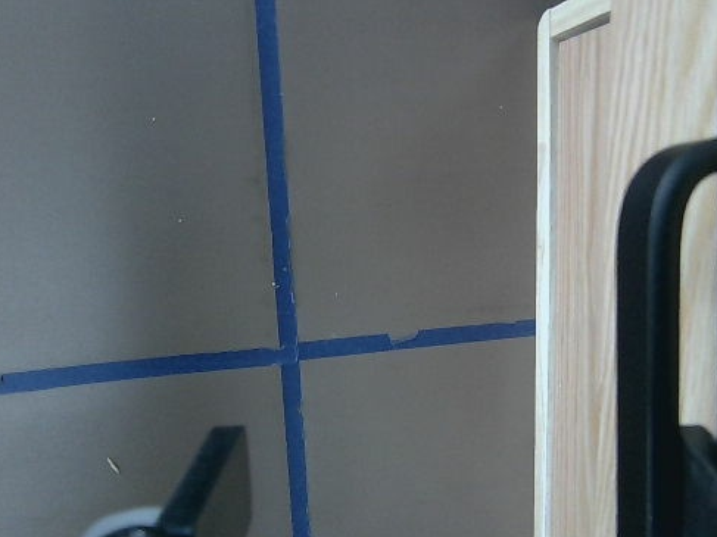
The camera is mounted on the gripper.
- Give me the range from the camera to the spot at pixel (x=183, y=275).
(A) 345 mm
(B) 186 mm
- (A) 345 mm
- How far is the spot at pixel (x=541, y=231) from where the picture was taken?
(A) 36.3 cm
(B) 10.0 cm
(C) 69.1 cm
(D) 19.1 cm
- (A) 36.3 cm
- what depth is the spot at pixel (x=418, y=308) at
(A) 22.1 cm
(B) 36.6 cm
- (B) 36.6 cm
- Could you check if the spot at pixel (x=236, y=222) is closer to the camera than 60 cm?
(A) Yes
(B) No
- (A) Yes
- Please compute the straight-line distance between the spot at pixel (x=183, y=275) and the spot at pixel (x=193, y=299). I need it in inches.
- 0.5 in.
